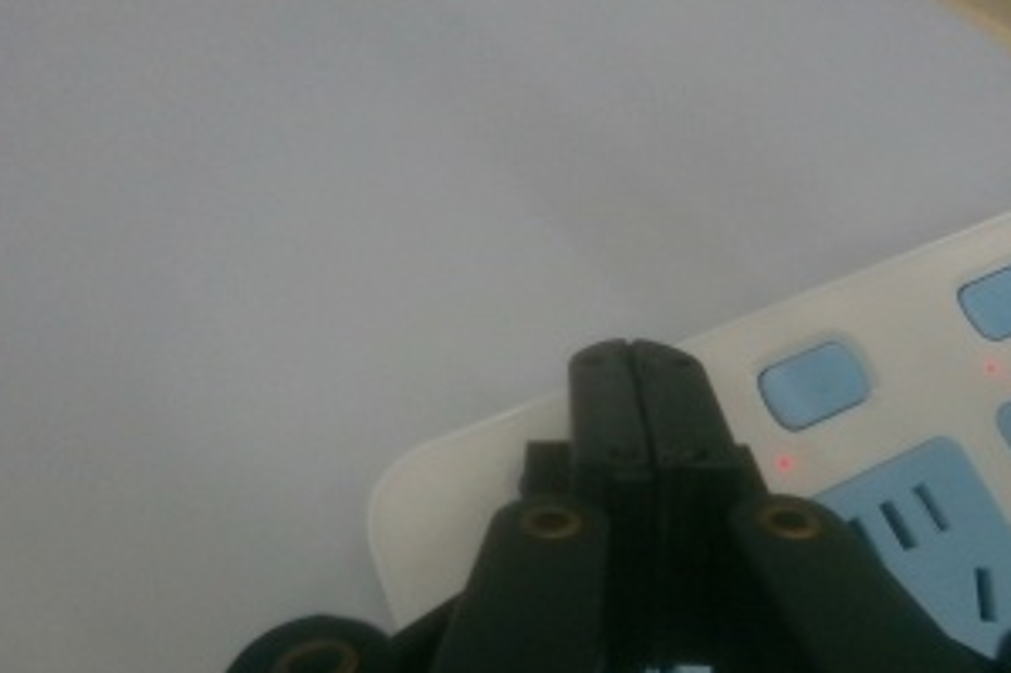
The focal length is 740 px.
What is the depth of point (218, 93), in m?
0.17
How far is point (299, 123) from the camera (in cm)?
16.6
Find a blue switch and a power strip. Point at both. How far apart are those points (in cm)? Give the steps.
Blue switch: pixel (816, 380), depth ~ 12.1 cm
Power strip: pixel (1009, 393), depth ~ 12.4 cm
Offset across the image ~ 3.4 cm
Depth offset = 12.4 - 12.1 = 0.3 cm
Straight-line distance = sqrt(offset across the image**2 + depth offset**2) = sqrt(3.4**2 + 0.3**2) = 3.4 cm
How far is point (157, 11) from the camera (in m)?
0.17
